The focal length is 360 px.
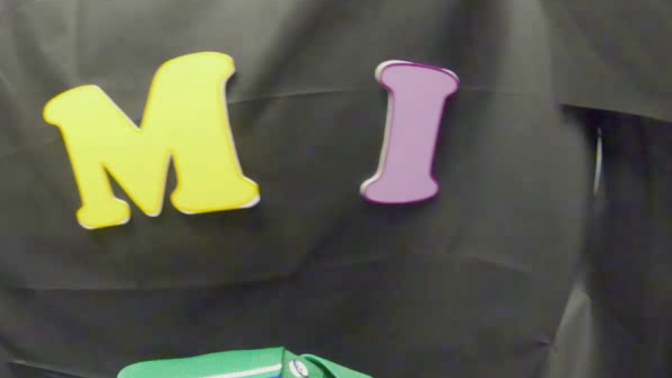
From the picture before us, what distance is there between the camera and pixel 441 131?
566mm

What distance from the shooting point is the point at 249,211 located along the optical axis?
59.7cm

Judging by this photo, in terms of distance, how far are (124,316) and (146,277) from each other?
0.14m

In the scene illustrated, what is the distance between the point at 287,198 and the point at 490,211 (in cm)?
34.6

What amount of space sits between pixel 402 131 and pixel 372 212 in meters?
0.16

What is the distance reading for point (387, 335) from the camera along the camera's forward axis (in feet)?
2.19

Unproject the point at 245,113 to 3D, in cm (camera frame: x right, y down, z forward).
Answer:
(-13.4, -14.0, 54.8)

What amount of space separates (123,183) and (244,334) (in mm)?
419

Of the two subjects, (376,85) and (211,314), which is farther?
(211,314)

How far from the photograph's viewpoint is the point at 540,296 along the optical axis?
23.51 inches

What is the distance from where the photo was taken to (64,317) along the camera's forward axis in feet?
2.07

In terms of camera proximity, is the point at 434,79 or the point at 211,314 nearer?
the point at 434,79

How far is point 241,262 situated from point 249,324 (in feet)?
0.53

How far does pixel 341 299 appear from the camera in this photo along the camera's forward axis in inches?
25.58

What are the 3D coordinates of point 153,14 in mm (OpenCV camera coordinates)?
(-274, -362, 486)

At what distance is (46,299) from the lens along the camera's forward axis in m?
0.62

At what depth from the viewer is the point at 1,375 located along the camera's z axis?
0.65 meters

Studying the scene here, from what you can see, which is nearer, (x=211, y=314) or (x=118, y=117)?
(x=118, y=117)

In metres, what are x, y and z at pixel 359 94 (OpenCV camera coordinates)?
(0.041, -0.171, 0.550)

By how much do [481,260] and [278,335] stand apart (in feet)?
1.42

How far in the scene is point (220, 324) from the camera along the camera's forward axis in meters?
0.66
